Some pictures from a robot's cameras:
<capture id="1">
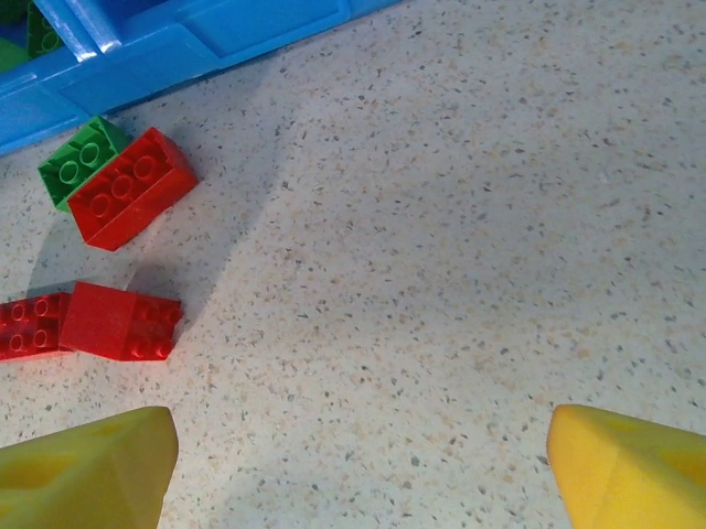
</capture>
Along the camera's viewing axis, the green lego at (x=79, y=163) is 0.240 m out.
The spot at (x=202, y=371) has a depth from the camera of 0.216 m.
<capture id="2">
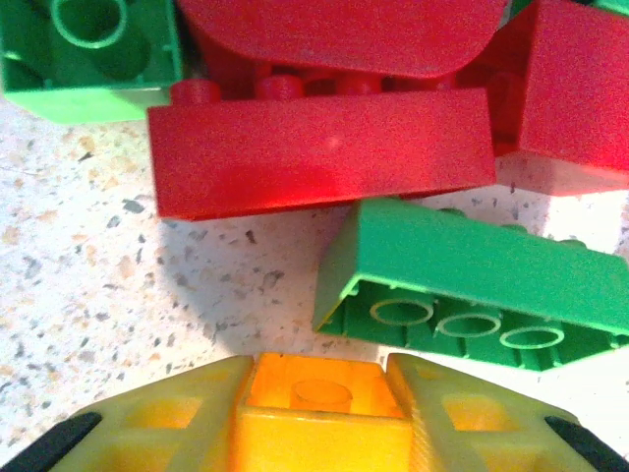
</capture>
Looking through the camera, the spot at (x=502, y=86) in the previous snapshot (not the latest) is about 0.200 m away.
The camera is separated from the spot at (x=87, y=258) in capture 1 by 0.250 m.
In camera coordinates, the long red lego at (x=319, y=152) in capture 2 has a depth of 0.068 m.
